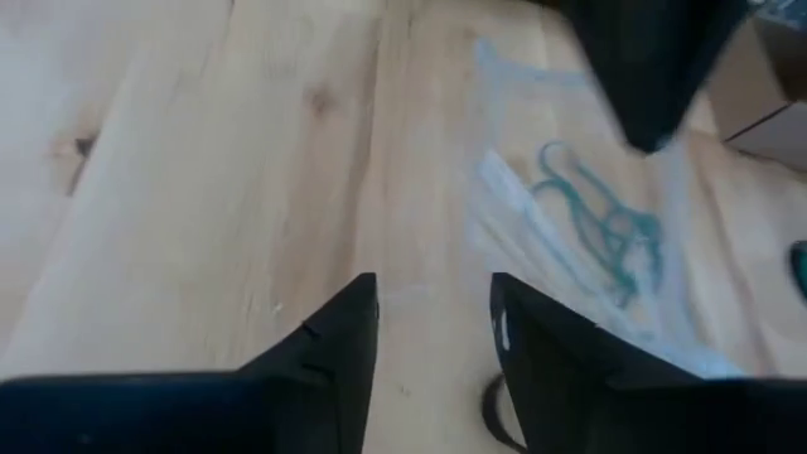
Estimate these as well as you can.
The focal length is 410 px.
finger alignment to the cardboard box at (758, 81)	Right by 27 centimetres, up by 5 centimetres.
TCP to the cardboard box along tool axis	24 centimetres.
